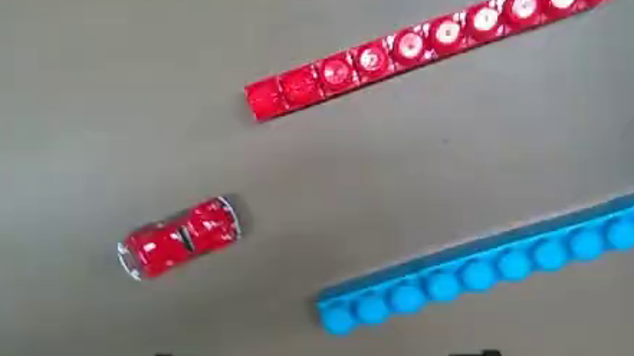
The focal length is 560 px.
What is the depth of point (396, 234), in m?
0.520
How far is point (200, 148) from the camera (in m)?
0.511
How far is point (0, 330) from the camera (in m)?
0.547
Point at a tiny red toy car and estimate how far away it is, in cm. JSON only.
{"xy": [207, 227], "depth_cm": 48.9}
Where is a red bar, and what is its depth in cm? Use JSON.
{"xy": [529, 6], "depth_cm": 43.5}
